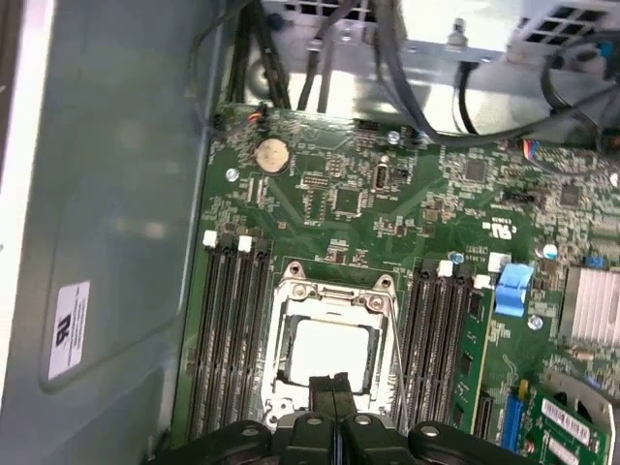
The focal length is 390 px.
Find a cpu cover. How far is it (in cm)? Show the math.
Position in the image: (334, 295)
Edge pixels: (266, 344), (398, 338)
Span in the image = √((398 - 266)² + (344 - 338)²) = 132 px
Actual span ≈ 7.9 cm
Distance = focal length × actual span / span in the image = 390 × 7.9 / 132 = 23.3 cm
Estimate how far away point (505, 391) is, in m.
0.23
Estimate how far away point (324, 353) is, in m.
0.23
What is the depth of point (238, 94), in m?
0.25
